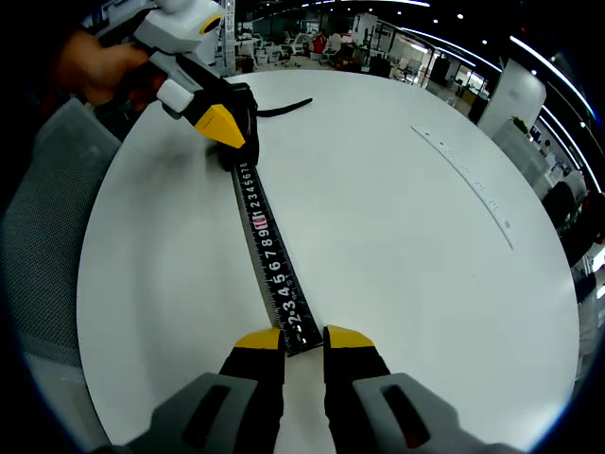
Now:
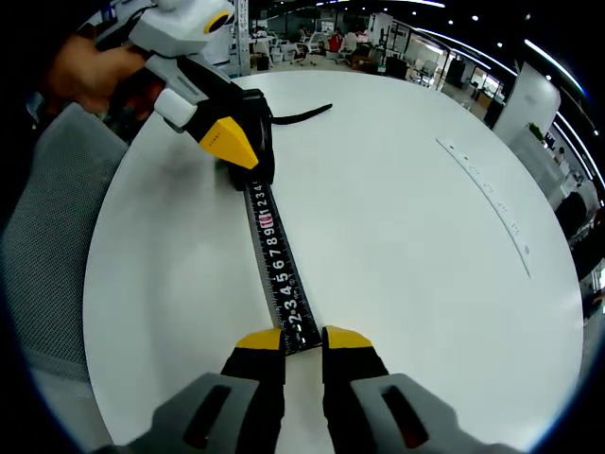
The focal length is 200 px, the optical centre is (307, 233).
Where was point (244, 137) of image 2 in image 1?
[233, 121]
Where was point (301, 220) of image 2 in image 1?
[286, 198]
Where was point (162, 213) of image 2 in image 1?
[155, 198]
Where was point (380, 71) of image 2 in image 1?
[364, 70]
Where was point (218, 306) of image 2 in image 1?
[210, 278]
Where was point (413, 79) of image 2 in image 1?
[397, 78]
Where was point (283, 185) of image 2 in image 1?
[269, 169]
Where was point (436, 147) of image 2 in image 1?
[415, 136]
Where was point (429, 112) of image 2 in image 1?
[410, 106]
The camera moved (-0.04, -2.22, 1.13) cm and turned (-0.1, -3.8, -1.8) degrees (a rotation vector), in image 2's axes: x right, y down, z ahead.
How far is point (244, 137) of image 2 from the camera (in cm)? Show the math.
Same point in image 1: (233, 121)
Lens distortion: too large to triangulate
Estimated depth: about 13.7 cm
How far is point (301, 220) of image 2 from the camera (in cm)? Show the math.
Same point in image 1: (286, 198)
Lens distortion: small
Corrected for the turn = (286, 198) rotated by (0.1, 3.8, 1.8) degrees = (300, 197)
Parallax in y = 197 - 220 = -23 px
Pixels from centre = 197 - 233 = -36 px
Depth = (focal length * move down - pixels from centre * move ahead) / parallax = (200 * (-2.22) - (-36) * 1.13) / (-23) = (-444 - (-40.68)) / (-23) = -403.32 / (-23) = 17.5 cm
